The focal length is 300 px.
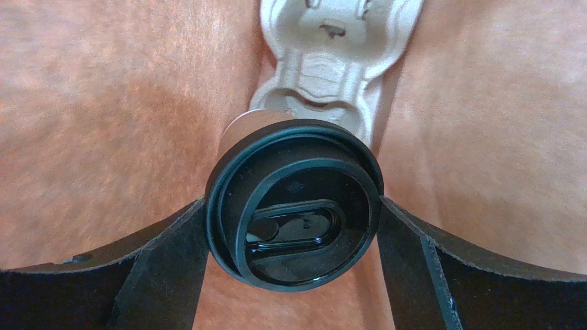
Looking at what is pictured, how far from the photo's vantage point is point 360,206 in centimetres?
13.1

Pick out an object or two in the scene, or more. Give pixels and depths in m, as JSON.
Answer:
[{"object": "coffee cup", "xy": [295, 206], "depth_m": 0.121}]

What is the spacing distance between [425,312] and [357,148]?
6.8 cm

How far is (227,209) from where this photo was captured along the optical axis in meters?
0.119

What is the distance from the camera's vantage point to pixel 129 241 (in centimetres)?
8.8

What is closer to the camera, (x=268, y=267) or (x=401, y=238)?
(x=401, y=238)

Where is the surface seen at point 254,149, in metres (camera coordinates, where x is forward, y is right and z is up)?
(0.120, -0.018, 0.007)

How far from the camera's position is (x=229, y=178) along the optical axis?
0.121m

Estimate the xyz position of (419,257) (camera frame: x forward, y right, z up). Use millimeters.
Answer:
(94, 39, -29)

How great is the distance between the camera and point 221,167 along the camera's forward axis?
0.121 meters

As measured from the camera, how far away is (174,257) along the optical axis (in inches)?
3.80

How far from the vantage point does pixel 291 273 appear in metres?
0.135

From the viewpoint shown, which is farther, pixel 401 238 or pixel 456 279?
pixel 401 238

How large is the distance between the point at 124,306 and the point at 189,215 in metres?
0.047

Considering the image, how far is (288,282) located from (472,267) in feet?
0.286

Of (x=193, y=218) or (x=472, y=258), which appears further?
(x=193, y=218)

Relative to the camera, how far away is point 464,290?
6.9cm
